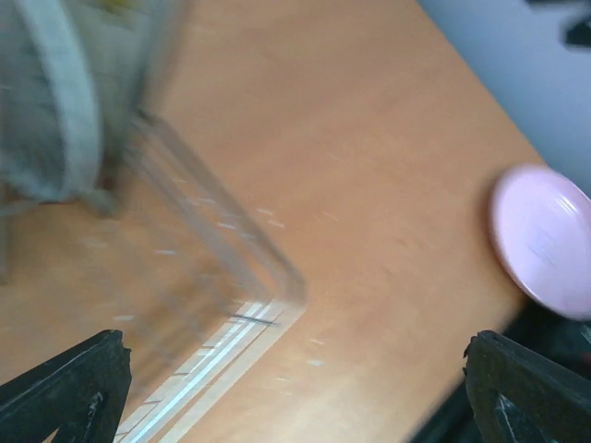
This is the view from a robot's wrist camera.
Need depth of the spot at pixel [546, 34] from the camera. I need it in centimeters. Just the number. 51.5
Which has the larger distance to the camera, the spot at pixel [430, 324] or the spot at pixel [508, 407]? spot at pixel [430, 324]
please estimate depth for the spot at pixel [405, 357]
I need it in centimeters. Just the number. 38.2
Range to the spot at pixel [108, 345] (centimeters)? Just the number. 8.6
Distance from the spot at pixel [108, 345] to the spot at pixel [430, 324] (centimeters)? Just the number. 38.5
